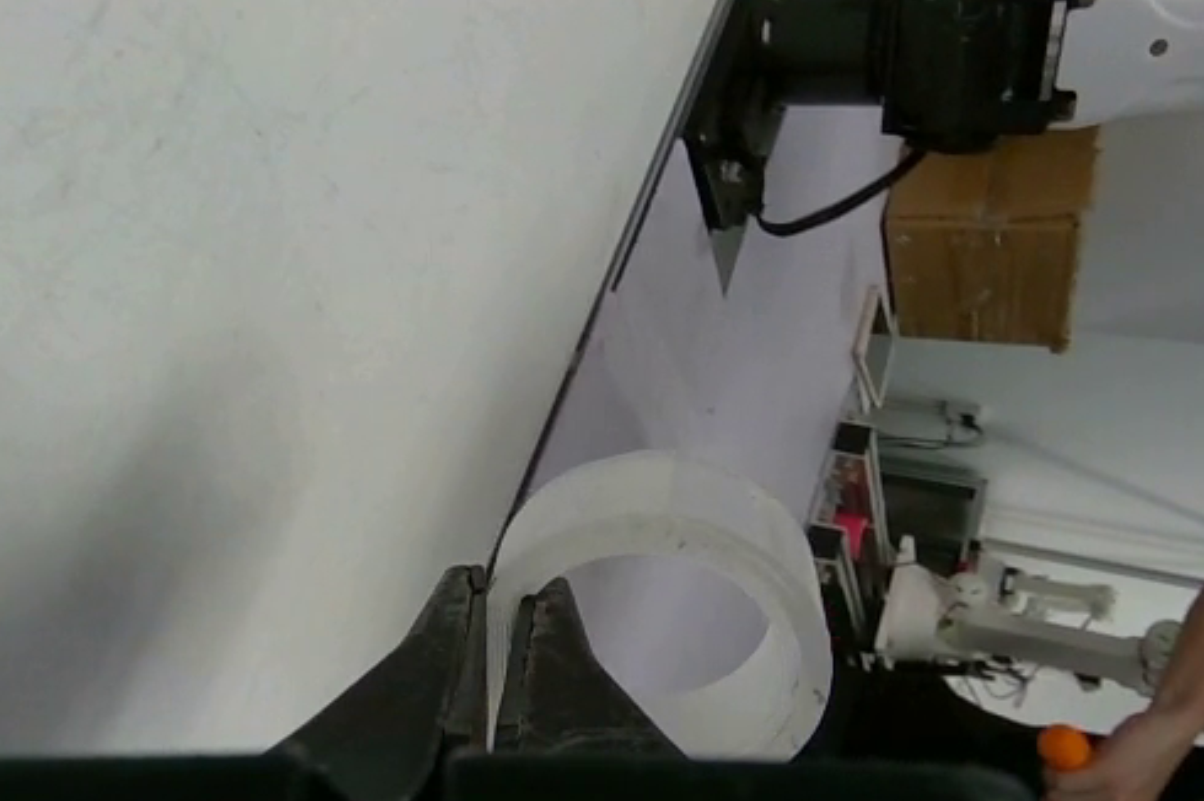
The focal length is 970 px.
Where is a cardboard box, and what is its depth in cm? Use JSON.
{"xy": [976, 227], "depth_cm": 84.6}
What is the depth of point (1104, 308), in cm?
112.0
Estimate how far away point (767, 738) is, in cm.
15.4
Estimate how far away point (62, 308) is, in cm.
19.2
